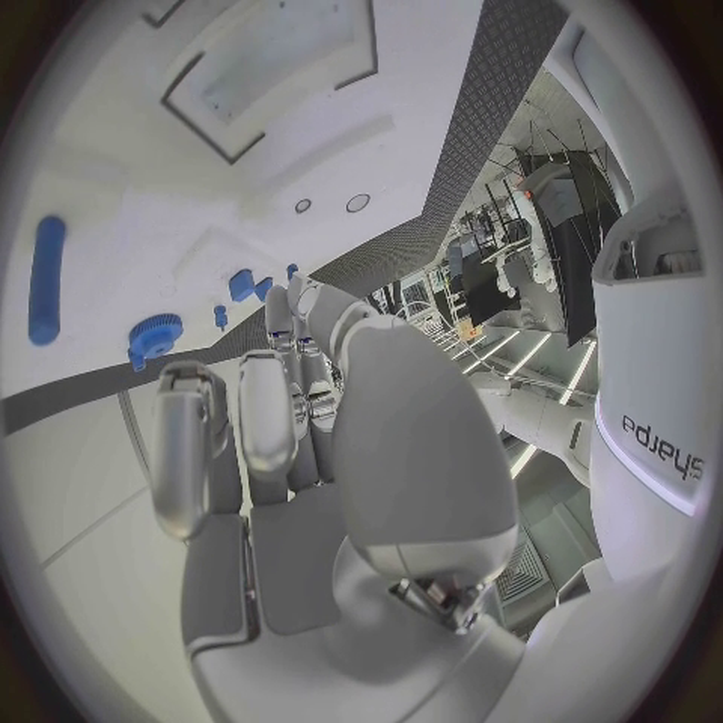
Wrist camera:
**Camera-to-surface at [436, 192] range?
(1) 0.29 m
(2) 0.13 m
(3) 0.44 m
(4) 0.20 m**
4

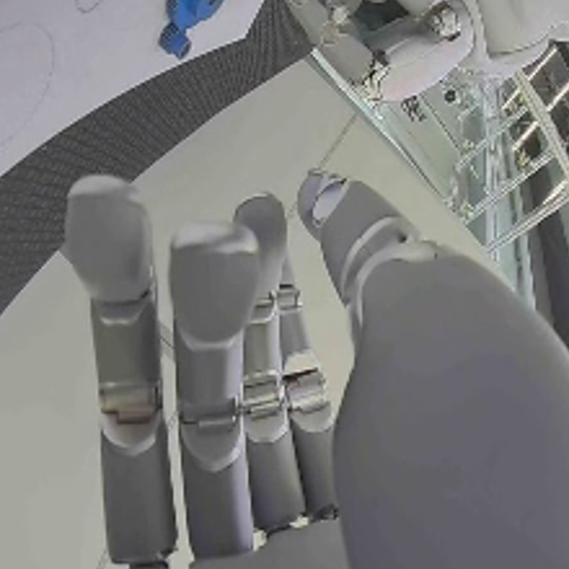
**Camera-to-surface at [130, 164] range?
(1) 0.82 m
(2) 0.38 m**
2

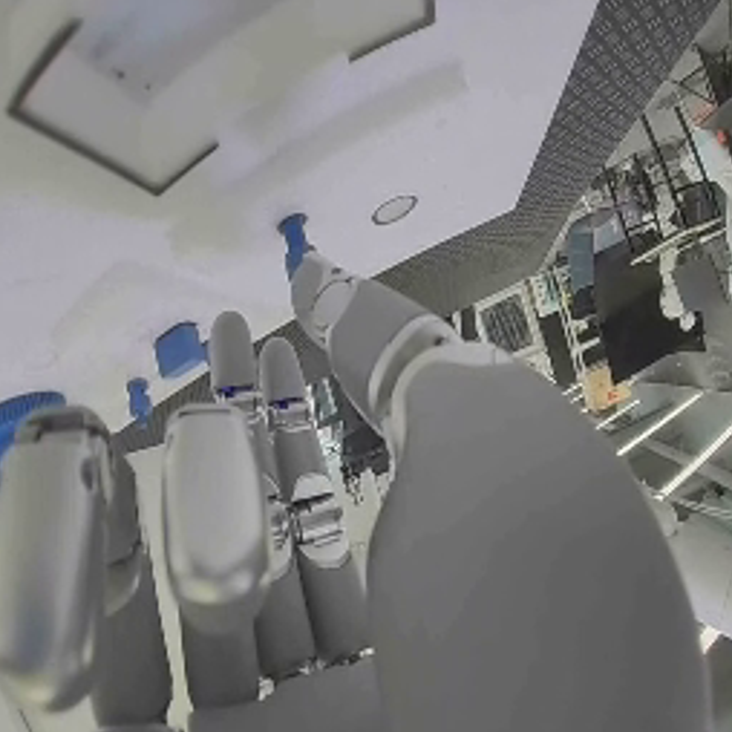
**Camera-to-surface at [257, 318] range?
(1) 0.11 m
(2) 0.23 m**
2

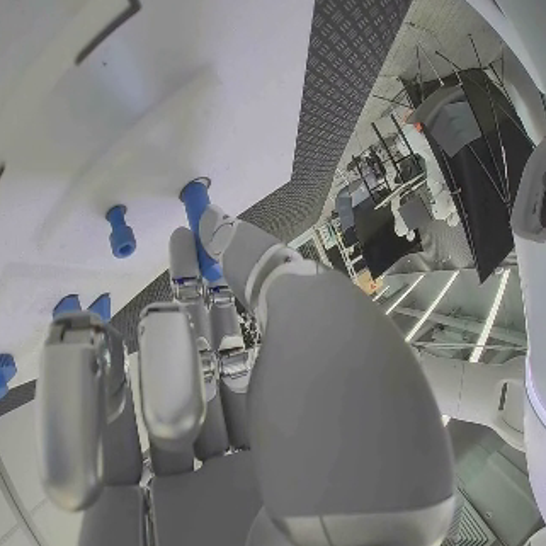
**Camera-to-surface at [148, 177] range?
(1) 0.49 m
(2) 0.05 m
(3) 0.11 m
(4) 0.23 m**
3

